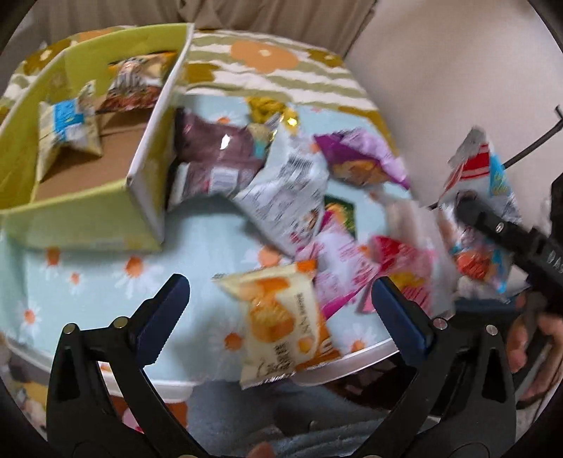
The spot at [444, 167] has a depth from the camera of 0.653 m.
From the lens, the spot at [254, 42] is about 0.795 m away.
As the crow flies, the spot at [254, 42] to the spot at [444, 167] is 1.026 m.
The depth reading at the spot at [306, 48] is 0.976 m.
